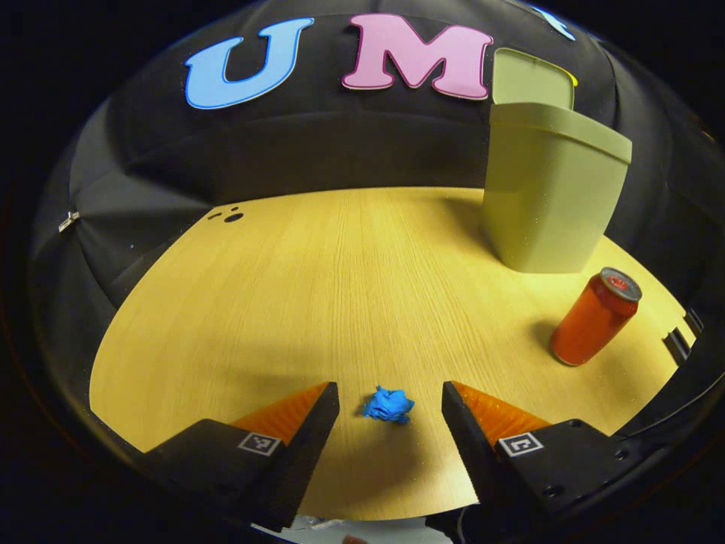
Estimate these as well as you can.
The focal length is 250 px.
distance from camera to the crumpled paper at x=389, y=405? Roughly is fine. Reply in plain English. The crumpled paper at x=389, y=405 is at a depth of 17 cm.
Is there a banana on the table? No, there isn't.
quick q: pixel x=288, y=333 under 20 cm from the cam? No
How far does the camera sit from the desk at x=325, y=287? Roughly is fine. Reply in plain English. The range from the camera to the desk at x=325, y=287 is 31 cm.
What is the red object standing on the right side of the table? It is a red drink can.
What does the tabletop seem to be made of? It seems to be made of light-coloured wood or a wood-look laminate.
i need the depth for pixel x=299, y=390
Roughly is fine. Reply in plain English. Measured from the camera, pixel x=299, y=390 is 19 cm away.
